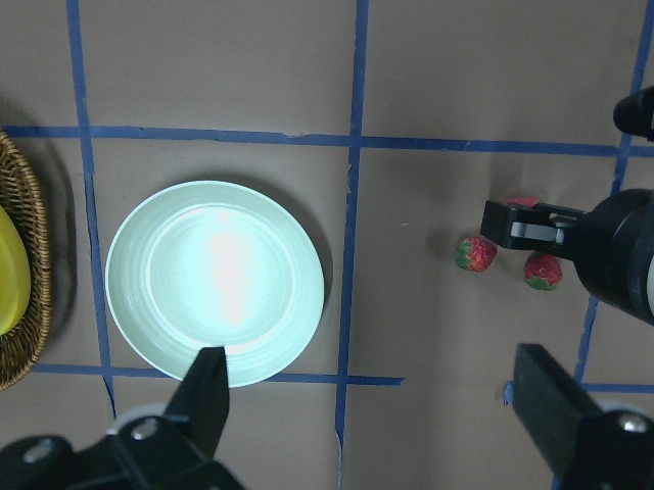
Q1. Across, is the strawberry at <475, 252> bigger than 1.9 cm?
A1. yes

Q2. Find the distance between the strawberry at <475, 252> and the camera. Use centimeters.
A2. Approximately 42.0 cm.

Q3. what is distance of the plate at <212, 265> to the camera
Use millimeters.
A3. 446 mm.

